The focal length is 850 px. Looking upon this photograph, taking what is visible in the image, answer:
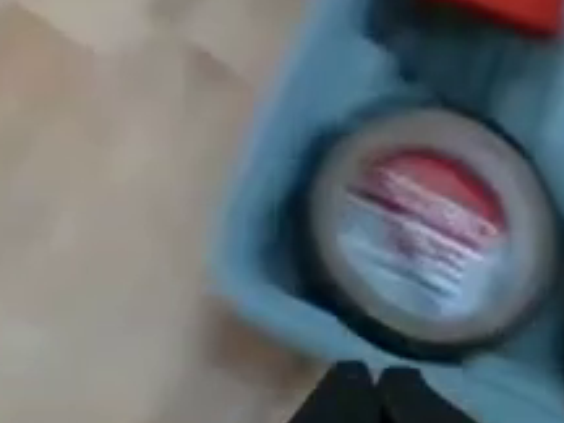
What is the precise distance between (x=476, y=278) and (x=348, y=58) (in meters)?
0.05

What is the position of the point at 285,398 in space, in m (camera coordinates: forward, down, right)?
(0.145, 0.032, 0.001)

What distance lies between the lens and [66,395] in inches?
5.51

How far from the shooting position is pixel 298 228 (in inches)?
5.53

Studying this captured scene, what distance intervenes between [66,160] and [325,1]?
0.06 m

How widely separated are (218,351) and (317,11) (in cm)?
6.4

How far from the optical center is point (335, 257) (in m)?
0.14

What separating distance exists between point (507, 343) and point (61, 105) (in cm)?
9.0

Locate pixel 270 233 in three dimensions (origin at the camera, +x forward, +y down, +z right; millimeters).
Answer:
(144, 4, -2)

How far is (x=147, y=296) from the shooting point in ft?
0.48

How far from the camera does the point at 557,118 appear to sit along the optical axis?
0.495 feet

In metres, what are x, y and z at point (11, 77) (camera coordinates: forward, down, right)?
(0.158, -0.024, -0.050)

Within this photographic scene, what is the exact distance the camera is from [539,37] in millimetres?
159

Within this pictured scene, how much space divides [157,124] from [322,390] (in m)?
0.08

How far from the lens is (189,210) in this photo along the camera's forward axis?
0.15 meters

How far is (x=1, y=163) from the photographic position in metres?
0.15

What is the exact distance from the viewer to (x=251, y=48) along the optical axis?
6.60 inches

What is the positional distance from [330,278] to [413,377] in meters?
0.04
